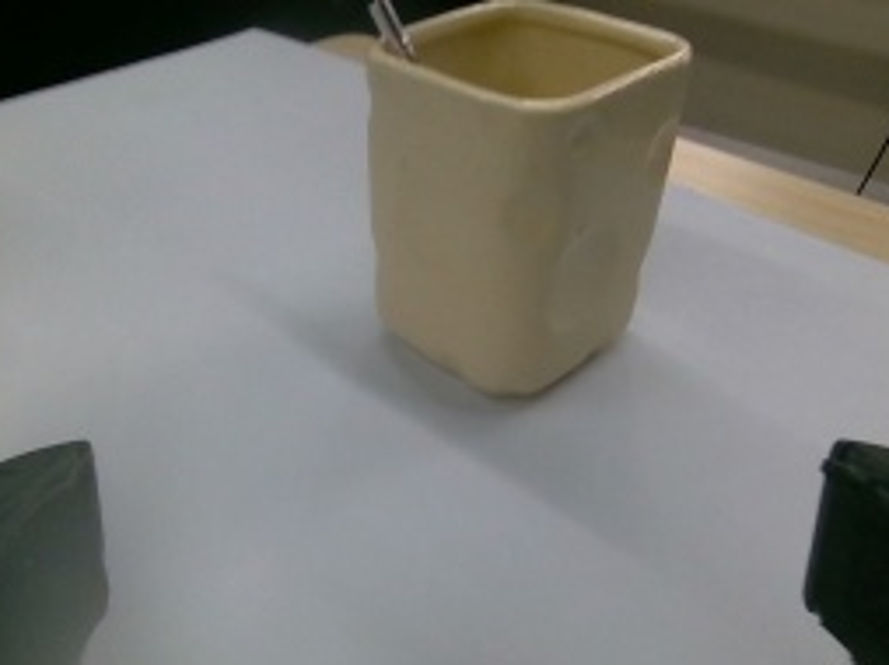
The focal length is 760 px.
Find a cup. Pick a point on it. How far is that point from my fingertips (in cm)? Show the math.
Where the fingertips would meet: pixel (447, 462), depth ≈ 11.2 cm
Cup: pixel (523, 194), depth ≈ 21.4 cm
Ahead = object depth - fingertip depth = 21.4 - 11.2 = 10.2 cm
Right of the fingertips ≈ 2.9 cm
Down from the fingertips ≈ -7.0 cm
Distance = sqrt(ahead^2 + right^2 + down^2) = sqrt(10.2^2 + 2.9^2 + (-7.0)^2) = 12.7 cm
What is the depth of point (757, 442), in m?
0.258
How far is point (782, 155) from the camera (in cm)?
136.8
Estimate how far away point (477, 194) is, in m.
0.222
